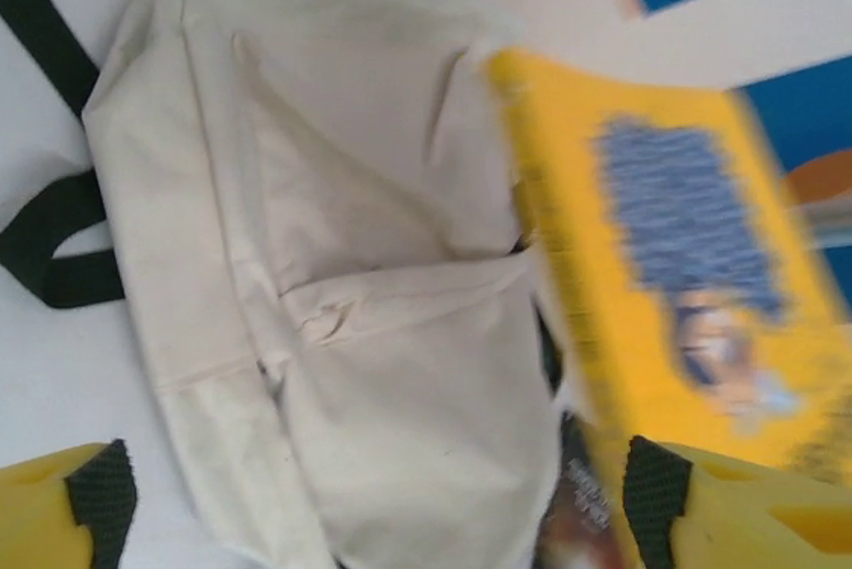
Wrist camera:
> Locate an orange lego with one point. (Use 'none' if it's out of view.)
none
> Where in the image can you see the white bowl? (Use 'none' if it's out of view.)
none
